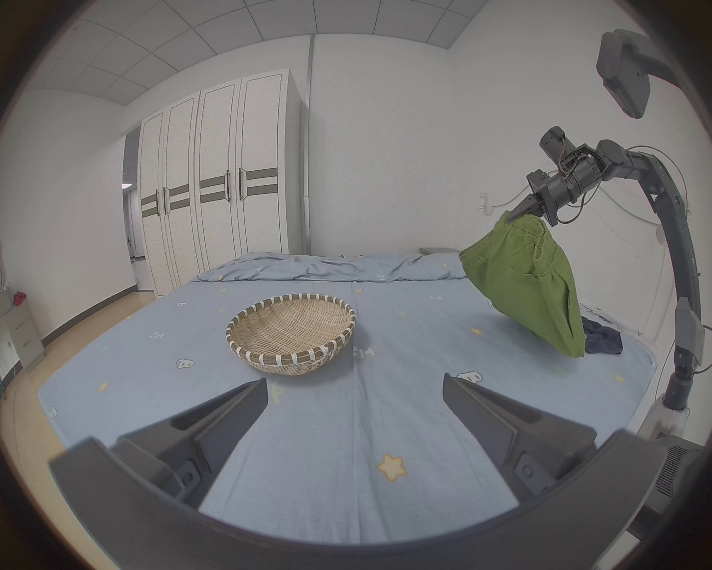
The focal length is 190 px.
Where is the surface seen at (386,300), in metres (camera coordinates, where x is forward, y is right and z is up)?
(0.685, 0.110, -0.054)

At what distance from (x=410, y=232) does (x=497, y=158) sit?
1048mm

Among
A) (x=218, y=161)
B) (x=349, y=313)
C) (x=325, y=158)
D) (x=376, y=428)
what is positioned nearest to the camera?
(x=376, y=428)

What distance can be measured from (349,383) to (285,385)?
4.59 inches

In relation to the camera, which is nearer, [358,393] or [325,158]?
[358,393]

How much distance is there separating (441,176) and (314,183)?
1.286 meters

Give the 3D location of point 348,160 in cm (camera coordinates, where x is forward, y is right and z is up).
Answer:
(163.6, -6.8, 118.7)

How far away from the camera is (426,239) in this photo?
1930 millimetres

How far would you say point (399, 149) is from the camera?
1.612 m

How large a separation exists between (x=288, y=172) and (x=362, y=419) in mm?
1570

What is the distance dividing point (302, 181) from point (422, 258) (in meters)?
1.350

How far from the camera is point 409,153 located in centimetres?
163.0

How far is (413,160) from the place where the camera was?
5.427ft

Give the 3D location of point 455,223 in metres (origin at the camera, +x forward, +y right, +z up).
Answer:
(1.869, 1.071, 0.667)

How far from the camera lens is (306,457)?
0.193 meters

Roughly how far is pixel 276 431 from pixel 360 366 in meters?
0.196

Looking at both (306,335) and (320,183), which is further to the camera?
(320,183)

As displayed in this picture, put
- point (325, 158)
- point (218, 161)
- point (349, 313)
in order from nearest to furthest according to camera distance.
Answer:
point (349, 313), point (218, 161), point (325, 158)

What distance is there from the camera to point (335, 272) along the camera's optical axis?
3.030 ft

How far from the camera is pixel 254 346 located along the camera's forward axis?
0.403 meters

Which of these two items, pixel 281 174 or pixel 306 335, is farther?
pixel 281 174

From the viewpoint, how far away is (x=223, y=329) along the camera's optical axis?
1.562 feet

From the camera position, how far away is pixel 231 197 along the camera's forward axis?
3.980 feet
